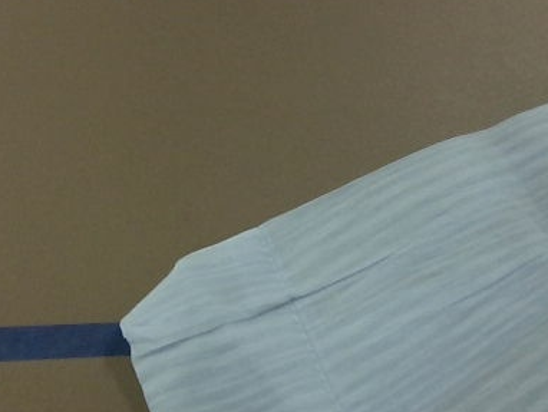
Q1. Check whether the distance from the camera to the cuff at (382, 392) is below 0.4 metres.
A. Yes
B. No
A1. A. Yes

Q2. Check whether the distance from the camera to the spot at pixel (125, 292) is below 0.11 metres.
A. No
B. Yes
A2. A. No

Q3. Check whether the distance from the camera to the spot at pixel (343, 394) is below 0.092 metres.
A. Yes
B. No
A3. B. No

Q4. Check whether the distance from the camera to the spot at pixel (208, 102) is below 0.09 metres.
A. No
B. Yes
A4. A. No

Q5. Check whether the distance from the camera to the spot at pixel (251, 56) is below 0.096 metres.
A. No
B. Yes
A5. A. No

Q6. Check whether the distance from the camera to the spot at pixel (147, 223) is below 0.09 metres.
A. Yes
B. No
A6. B. No

